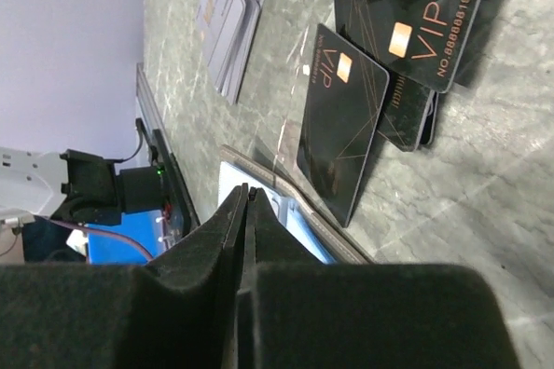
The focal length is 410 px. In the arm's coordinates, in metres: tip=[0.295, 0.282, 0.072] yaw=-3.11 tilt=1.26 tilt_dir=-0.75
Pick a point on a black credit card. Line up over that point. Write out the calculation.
Black credit card: at (348, 80)
Where the gripper would land: (378, 179)
Error right in the picture: about -0.010 m
Error up in the picture: about 0.042 m
Picture right, in the arm's axes = (cos(yaw), sin(yaw)) = (cos(-3.11), sin(-3.11)) = (-1.000, -0.032)
Picture up, in the arm's axes = (-sin(yaw), cos(yaw)) = (0.032, -1.000)
Move = error right * picture right + error up * picture up = -0.010 * (-1.000, -0.032) + 0.042 * (0.032, -1.000) = (0.011, -0.042) m
Goal = tip + move = (0.295, 0.282) + (0.011, -0.042) = (0.306, 0.240) m
Distance to move = sqrt(0.011^2 + (-0.042)^2) = 0.043 m
Lined up already (within 0.02 m)? 0.043 >= 0.02, so no
